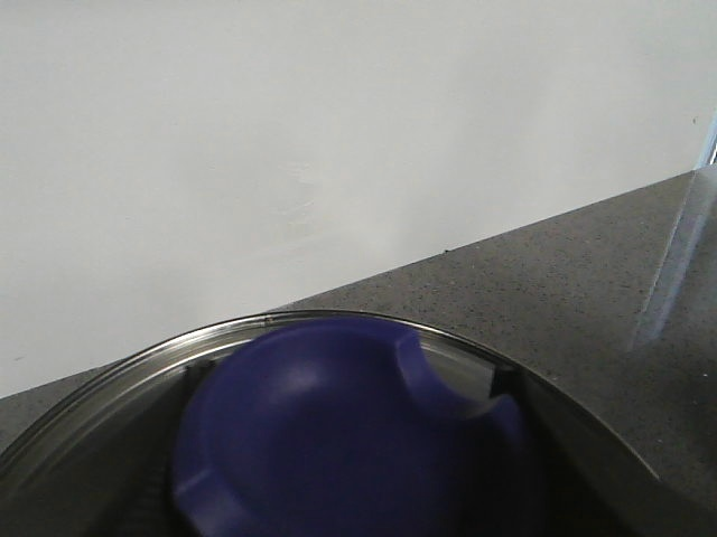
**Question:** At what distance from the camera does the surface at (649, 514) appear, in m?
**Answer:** Close to 0.067 metres.

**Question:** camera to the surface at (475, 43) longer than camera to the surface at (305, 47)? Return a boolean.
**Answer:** true

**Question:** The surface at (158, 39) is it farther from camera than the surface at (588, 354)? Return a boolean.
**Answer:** false

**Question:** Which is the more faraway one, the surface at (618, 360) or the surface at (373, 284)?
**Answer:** It would be the surface at (373, 284).

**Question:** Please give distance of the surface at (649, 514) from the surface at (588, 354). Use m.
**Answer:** Somewhere around 0.360 metres.

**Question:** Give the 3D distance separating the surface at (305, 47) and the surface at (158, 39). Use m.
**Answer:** 0.087 metres

